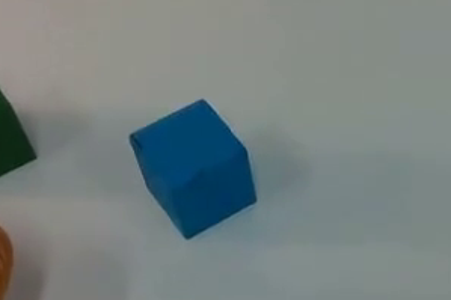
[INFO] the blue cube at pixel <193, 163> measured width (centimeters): 6.2
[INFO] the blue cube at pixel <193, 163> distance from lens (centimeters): 50.8
